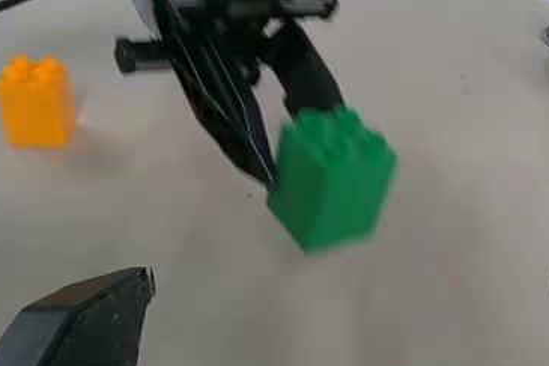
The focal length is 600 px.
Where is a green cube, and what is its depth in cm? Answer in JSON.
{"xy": [334, 164], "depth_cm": 20.0}
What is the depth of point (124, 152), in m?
0.346
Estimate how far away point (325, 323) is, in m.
0.251
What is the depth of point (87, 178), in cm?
32.2
